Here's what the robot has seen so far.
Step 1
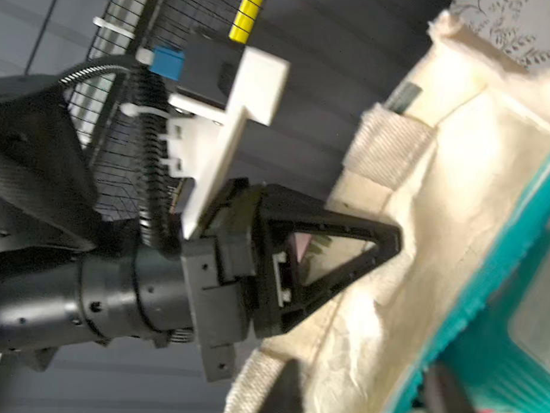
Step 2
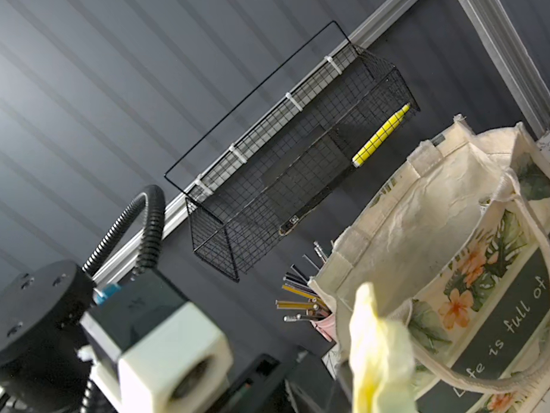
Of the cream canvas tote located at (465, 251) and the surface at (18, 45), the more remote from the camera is the surface at (18, 45).
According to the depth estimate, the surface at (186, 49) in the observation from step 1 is 19.1 cm from the camera.
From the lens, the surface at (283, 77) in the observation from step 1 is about 19.1 cm away.
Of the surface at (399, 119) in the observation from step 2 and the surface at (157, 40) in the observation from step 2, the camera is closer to the surface at (399, 119) in the observation from step 2.
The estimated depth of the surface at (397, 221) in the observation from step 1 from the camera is 22.1 cm.
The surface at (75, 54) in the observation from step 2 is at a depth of 64.6 cm.
